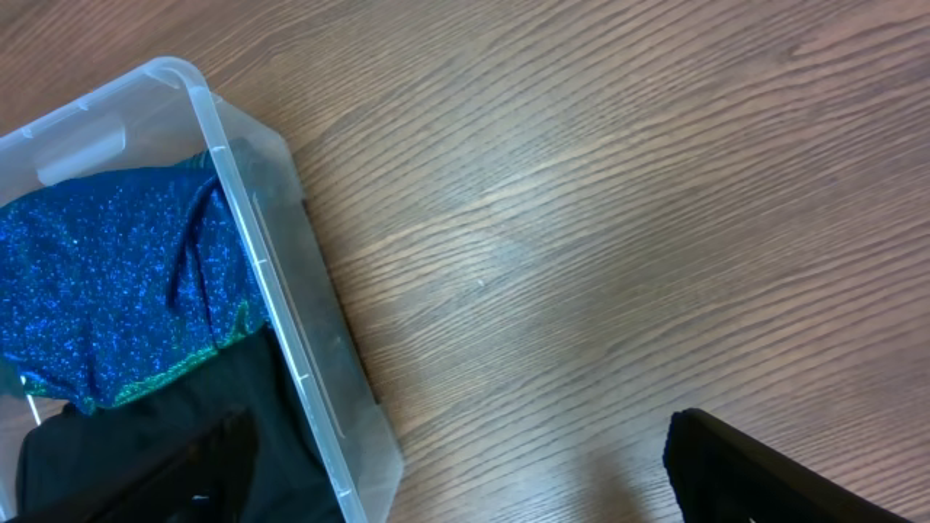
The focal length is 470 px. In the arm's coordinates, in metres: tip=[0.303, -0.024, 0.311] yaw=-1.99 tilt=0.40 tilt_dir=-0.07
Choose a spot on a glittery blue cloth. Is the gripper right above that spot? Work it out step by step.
Glittery blue cloth: at (131, 297)
Going straight down, the gripper lands at: (514, 279)
Error right in the picture ≈ -0.273 m
Error up in the picture ≈ -0.008 m
Picture right, in the arm's axes = (cos(yaw), sin(yaw)) = (cos(-1.99), sin(-1.99)) = (-0.407, -0.913)
Picture up, in the arm's axes = (-sin(yaw), cos(yaw)) = (0.913, -0.407)
Move = error right × picture right + error up × picture up = -0.273 × (-0.407, -0.913) + (-0.008) × (0.913, -0.407) = (0.104, 0.253) m
Goal = tip + move = (0.303, -0.024) + (0.104, 0.253) = (0.407, 0.229) m
Length of the move = √(0.104² + 0.253²) = 0.274 m
Lined up (within 0.02 m)? 0.274 ≥ 0.02, so no
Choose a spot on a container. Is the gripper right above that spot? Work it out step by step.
Container: at (153, 118)
Going straight down, the gripper lands at: (514, 279)
Error right in the picture ≈ -0.278 m
Error up in the picture ≈ 0.127 m
Picture right, in the arm's axes = (cos(yaw), sin(yaw)) = (cos(-1.99), sin(-1.99)) = (-0.407, -0.913)
Picture up, in the arm's axes = (-sin(yaw), cos(yaw)) = (0.913, -0.407)
Move = error right × picture right + error up × picture up = -0.278 × (-0.407, -0.913) + 0.127 × (0.913, -0.407) = (0.229, 0.202) m
Goal = tip + move = (0.303, -0.024) + (0.229, 0.202) = (0.532, 0.178) m
Length of the move = √(0.229² + 0.202²) = 0.305 m
Lined up (within 0.02 m)? 0.305 ≥ 0.02, so no
